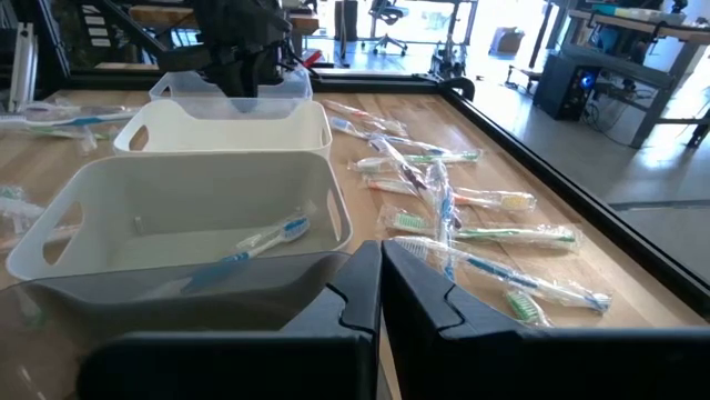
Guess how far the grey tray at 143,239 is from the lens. 32.9 cm
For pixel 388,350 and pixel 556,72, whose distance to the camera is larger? pixel 556,72
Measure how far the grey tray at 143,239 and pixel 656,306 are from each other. 45.7 cm
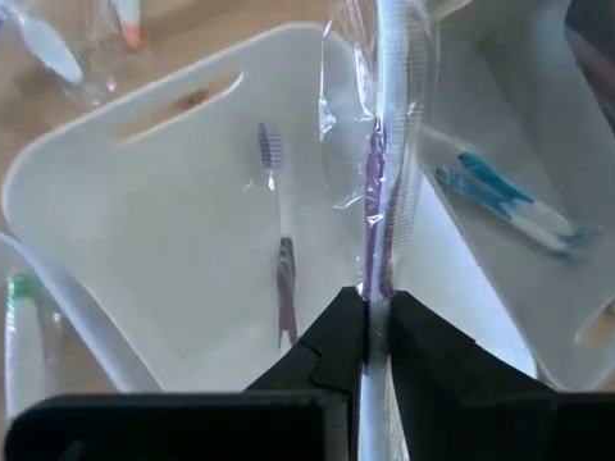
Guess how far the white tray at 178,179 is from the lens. 21.6 cm
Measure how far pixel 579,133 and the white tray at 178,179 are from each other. 23.9 cm
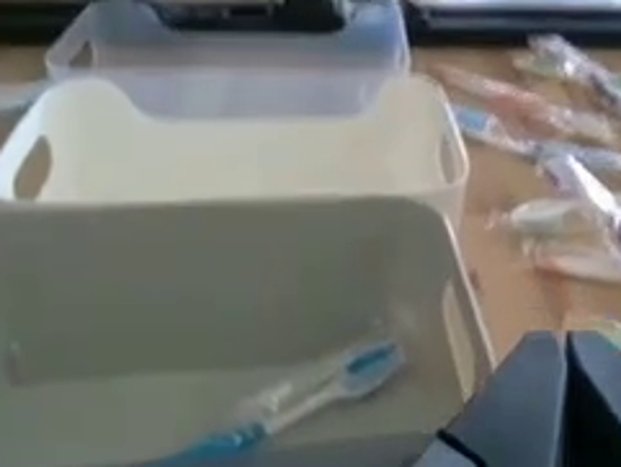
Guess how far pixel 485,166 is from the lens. 53.6 cm
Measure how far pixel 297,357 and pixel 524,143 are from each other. 26.2 cm
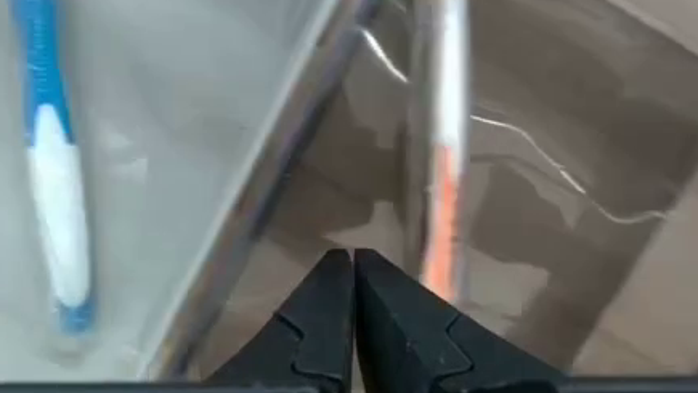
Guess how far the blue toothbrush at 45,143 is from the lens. 14.7 cm
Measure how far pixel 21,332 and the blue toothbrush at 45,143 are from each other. 6.5 cm
